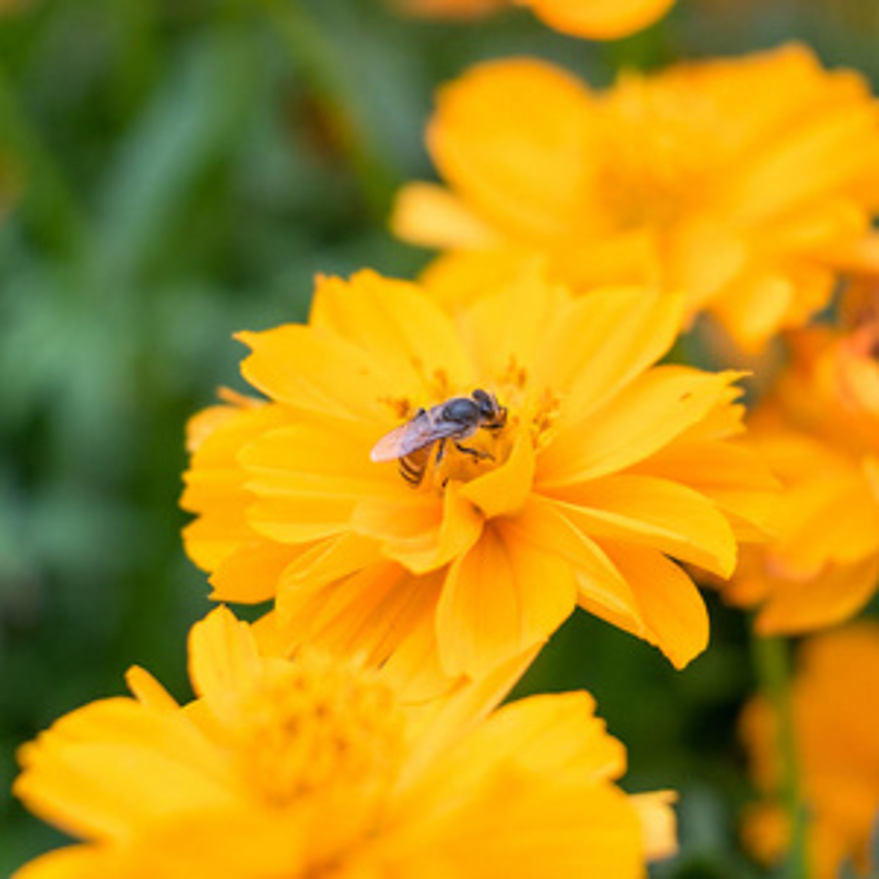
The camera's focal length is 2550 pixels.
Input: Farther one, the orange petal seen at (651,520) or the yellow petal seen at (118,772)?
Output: The orange petal
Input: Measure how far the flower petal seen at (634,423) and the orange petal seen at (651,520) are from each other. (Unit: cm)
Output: Roughly 1.1 cm
